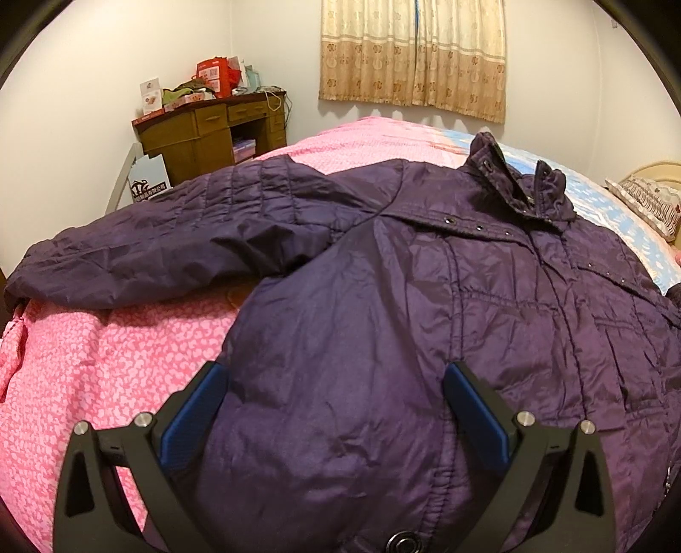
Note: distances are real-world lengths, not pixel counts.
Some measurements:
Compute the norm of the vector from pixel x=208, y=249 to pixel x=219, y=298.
32 mm

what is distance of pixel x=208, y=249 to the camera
133 mm

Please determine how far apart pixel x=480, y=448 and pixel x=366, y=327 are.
72 mm

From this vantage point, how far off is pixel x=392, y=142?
538 mm

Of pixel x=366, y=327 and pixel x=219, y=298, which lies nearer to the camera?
pixel x=366, y=327

